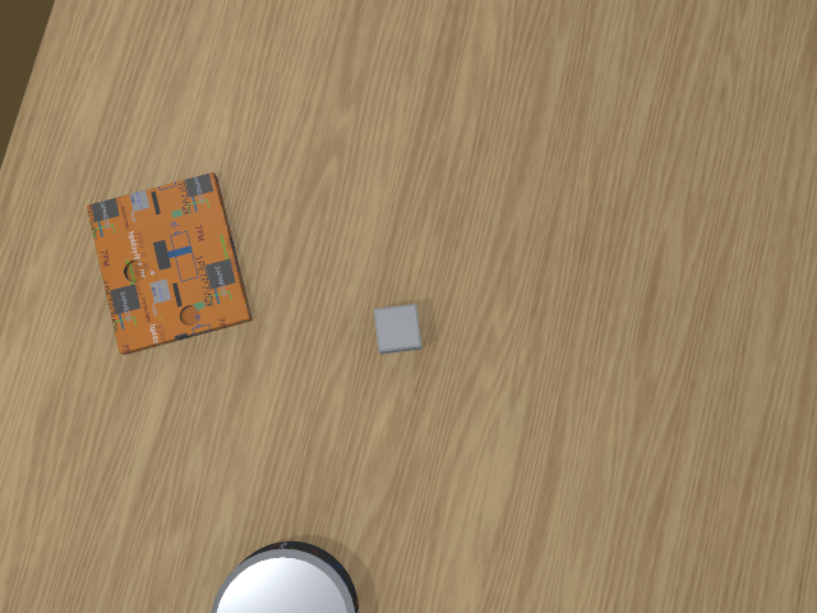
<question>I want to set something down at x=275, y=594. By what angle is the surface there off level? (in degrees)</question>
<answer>0°</answer>
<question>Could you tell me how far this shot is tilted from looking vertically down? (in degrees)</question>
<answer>7°</answer>
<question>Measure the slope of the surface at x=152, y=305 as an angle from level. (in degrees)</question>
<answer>0°</answer>
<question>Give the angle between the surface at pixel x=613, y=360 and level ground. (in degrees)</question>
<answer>0°</answer>
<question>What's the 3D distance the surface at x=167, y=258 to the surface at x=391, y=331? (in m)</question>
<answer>0.15 m</answer>
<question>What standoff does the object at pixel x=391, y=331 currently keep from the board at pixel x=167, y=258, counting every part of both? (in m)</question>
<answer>0.08 m</answer>
